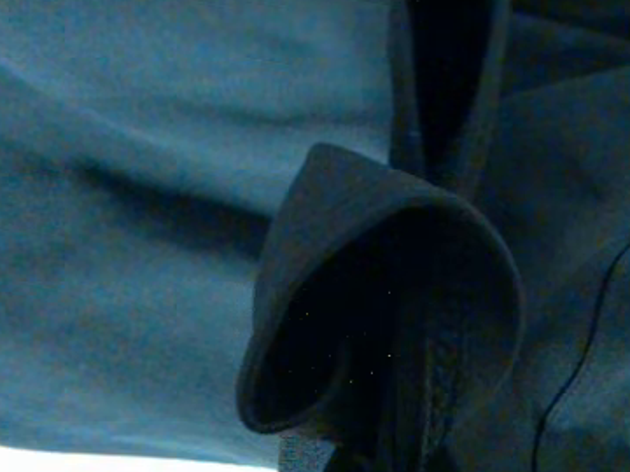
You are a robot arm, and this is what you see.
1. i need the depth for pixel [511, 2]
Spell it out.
Six inches.
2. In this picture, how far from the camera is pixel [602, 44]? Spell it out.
Six inches.
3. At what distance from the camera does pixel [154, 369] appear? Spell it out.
Eight inches.
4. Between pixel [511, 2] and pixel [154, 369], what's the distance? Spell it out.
Six inches.
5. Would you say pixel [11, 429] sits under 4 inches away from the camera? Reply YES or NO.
NO.
